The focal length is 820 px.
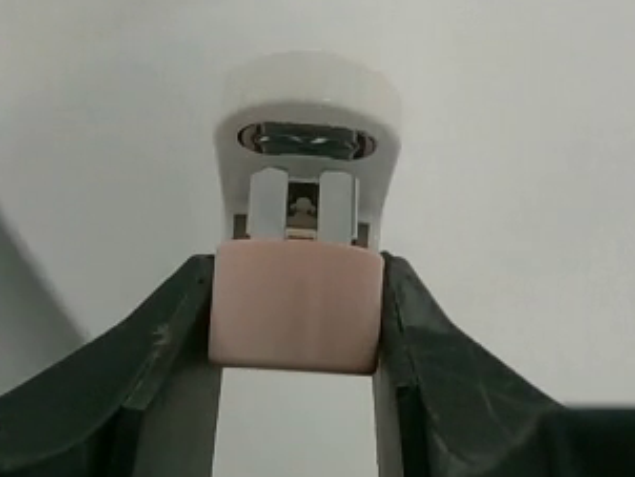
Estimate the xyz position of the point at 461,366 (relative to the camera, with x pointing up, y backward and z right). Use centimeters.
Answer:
(-1.4, -9.4, 1.6)

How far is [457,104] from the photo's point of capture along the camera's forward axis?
0.263 m

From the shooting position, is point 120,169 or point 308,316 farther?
point 120,169

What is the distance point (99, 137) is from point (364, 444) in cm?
15.9

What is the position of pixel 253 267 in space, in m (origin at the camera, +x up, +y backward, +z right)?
(-0.004, -0.105, -0.008)

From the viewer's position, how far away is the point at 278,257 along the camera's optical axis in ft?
0.342

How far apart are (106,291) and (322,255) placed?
0.778ft

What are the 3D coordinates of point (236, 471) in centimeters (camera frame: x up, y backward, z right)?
(-9.9, -35.6, -3.4)

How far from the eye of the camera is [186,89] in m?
0.278

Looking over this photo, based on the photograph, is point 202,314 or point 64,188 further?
point 64,188

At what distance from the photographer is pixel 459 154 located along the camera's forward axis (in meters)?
0.271

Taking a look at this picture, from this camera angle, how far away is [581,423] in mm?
43

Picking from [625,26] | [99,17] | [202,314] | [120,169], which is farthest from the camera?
[120,169]

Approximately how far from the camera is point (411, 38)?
10.05 inches

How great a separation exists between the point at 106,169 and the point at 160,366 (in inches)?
8.31

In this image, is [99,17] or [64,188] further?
[64,188]

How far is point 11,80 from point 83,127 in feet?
0.098

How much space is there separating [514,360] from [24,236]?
193 mm

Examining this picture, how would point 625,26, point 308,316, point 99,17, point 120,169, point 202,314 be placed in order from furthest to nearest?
point 120,169 > point 99,17 > point 625,26 > point 202,314 > point 308,316

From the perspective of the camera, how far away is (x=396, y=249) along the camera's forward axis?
29.2cm

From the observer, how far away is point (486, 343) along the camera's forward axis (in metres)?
0.303

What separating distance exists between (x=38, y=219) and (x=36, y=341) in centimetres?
7.6

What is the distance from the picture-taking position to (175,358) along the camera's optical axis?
0.107m
